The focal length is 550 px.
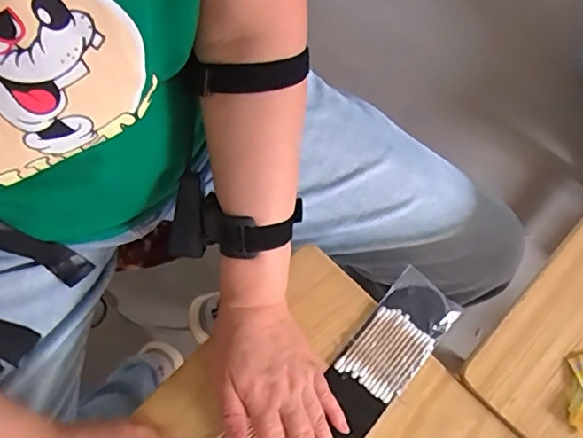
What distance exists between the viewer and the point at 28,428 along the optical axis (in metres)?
0.397

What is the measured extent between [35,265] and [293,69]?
290 mm

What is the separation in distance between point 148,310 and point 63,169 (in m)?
0.659

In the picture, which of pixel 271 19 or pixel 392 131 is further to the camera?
pixel 392 131

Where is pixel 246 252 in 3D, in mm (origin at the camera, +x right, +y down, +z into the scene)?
(-35, 26, 430)

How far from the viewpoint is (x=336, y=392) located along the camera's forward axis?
1.581ft

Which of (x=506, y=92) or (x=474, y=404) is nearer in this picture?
(x=474, y=404)

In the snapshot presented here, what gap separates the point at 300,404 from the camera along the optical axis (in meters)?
0.449

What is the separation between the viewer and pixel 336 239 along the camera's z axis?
0.578m

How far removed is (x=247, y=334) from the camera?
0.442 meters

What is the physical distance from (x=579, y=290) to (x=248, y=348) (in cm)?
32.1

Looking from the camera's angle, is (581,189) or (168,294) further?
(581,189)

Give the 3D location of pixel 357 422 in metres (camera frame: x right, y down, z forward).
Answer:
(0.057, 0.177, 0.475)

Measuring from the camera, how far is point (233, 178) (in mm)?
420

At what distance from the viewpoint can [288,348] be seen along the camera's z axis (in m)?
0.464

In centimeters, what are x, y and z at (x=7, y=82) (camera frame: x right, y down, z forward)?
(-14.8, -7.1, 28.5)

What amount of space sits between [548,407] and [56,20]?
1.589 ft

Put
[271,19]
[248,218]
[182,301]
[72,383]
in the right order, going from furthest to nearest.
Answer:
1. [182,301]
2. [72,383]
3. [248,218]
4. [271,19]

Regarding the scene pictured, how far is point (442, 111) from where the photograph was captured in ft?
4.088

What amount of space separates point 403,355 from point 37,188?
33.5cm

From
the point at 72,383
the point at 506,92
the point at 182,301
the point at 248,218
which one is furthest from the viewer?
the point at 506,92

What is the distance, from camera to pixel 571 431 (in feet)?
1.546

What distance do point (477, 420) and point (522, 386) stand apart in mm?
51
